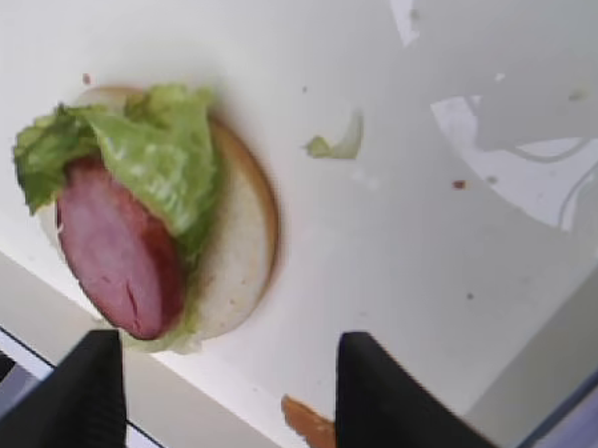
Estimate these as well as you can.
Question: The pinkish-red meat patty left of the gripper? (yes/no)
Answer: yes

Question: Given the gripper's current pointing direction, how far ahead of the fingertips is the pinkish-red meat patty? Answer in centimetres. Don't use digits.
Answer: seven centimetres

